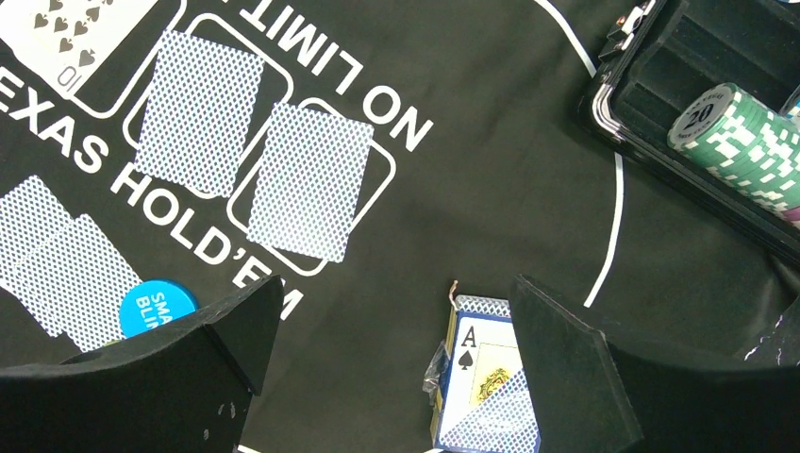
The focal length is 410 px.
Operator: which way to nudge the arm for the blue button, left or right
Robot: left
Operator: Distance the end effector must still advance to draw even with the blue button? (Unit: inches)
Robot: 2.0
